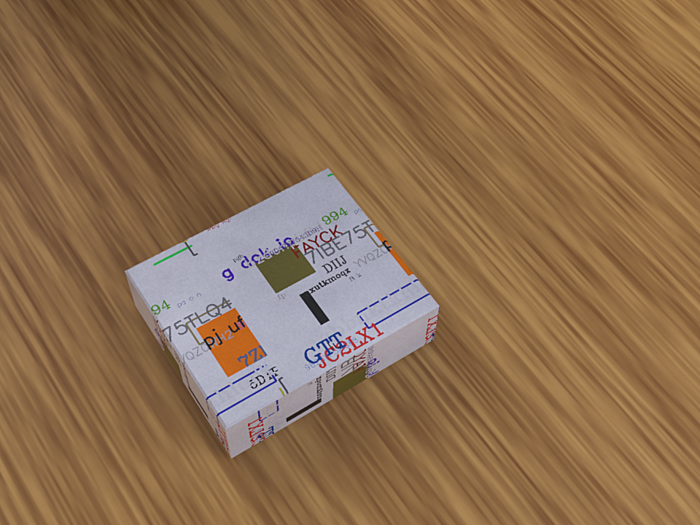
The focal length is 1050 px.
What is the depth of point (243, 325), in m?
0.360
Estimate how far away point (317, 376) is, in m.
0.351
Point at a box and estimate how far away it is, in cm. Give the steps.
Position in the image: (281, 309)
Opposite edges: (174, 366), (387, 241)
Size in the image = √((387 - 174)² + (366 - 241)²) = 247 px
Physical size ≈ 8.8 cm
Depth = focal length · physical size / size in the image = 1050 · 8.8 / 247 = 37.4 cm
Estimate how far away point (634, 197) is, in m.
0.425
